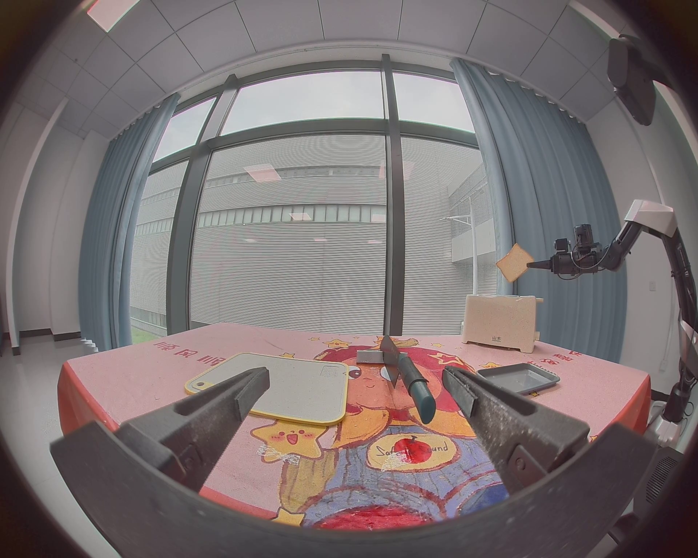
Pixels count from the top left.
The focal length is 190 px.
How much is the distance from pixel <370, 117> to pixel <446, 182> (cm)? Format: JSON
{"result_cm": 66.5}

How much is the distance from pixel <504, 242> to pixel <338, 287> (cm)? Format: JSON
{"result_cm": 91.4}

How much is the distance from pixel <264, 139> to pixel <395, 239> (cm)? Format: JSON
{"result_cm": 115.1}

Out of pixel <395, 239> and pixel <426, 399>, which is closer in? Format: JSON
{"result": "pixel <426, 399>"}

